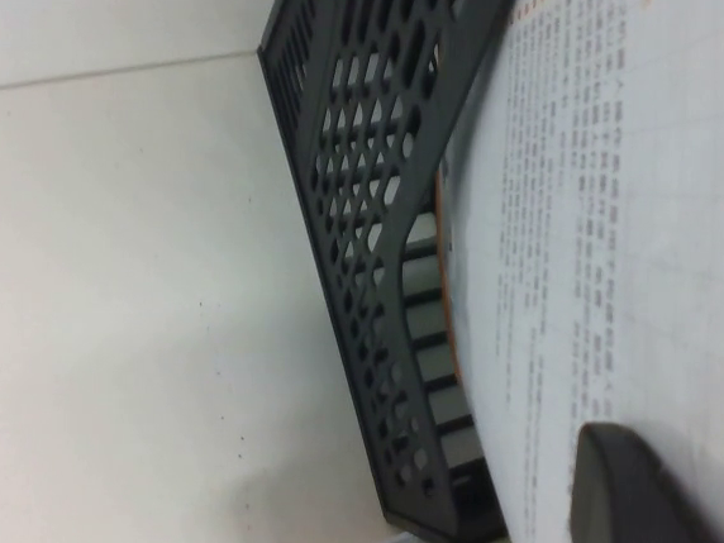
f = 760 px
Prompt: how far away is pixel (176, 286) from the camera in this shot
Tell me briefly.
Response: About 42.6 centimeters.

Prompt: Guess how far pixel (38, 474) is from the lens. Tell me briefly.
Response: 38.6 centimeters, roughly.

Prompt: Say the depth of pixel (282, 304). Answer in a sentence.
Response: Pixel (282, 304) sits about 42.9 centimeters away.

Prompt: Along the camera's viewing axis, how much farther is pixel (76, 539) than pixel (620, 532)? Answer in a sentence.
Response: That's about 30.5 centimeters.

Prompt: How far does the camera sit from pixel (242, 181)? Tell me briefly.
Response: Estimated at 44.4 centimeters.

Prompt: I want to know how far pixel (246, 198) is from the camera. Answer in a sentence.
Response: I'd say 44.2 centimeters.

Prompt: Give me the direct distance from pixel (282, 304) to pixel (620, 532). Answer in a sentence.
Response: The distance is about 35.8 centimeters.

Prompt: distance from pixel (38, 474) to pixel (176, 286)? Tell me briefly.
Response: Roughly 11.7 centimeters in a straight line.

